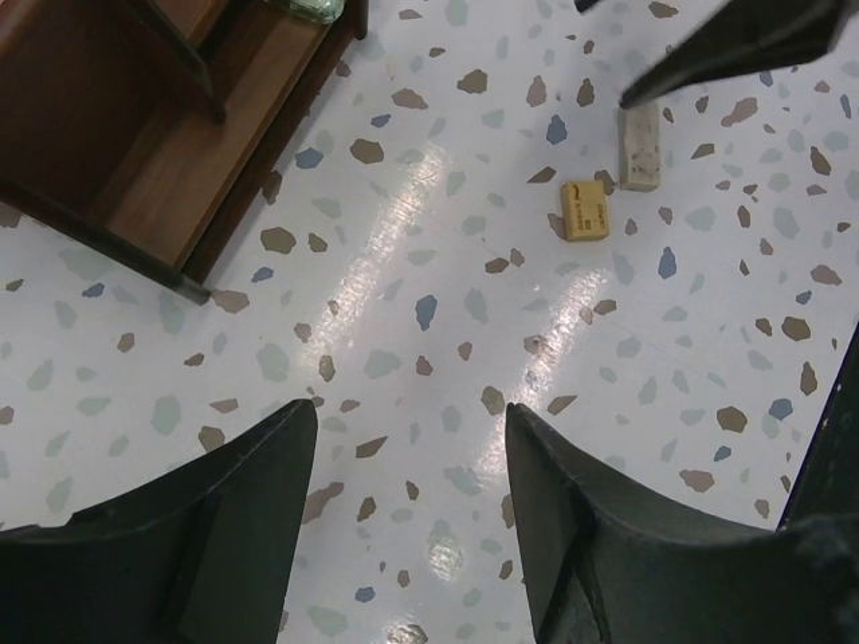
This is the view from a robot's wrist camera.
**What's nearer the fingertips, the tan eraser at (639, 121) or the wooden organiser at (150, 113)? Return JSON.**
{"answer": "wooden organiser"}

